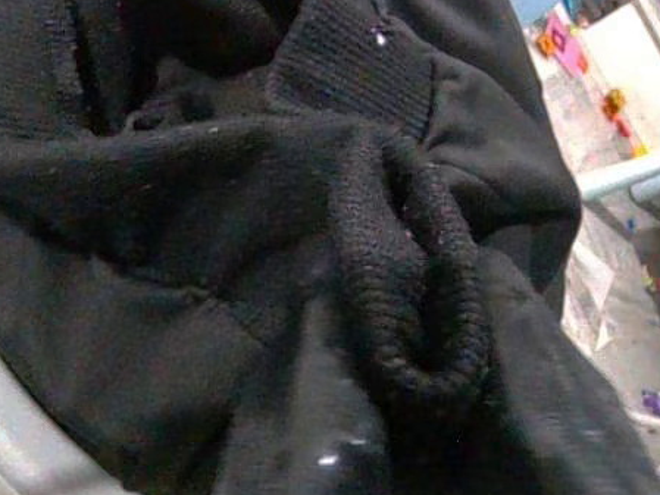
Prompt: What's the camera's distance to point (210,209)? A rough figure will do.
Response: 11 cm.

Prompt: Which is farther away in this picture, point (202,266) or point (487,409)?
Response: Point (202,266).

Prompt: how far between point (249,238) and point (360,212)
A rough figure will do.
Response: 4 cm.

